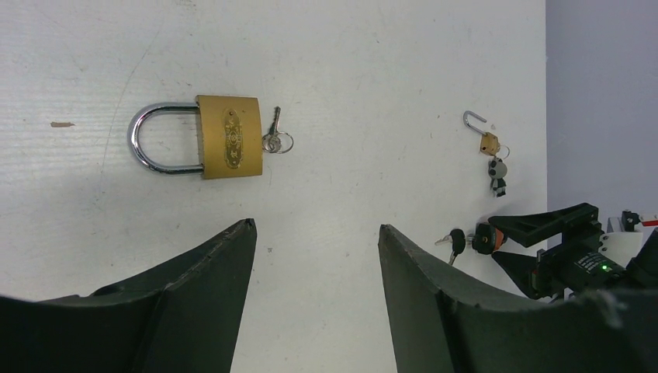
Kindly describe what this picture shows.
A large brass padlock with keys lies on a scuffed pale surface, with a smaller open padlock to the right, dark gripper jaws along the bottom edge, and another black gripper at the right holding a dark object.
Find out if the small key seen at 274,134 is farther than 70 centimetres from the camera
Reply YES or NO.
NO
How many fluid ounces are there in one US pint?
16 fluid ounces
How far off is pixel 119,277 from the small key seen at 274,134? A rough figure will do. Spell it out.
Seventeen centimetres
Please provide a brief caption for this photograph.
Padlocks and keys on a pale work surface
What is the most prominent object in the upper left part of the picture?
A brass padlock
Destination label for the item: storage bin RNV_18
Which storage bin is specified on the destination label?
RNV_18
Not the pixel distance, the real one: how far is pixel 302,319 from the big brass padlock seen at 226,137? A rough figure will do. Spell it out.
Twenty centimetres
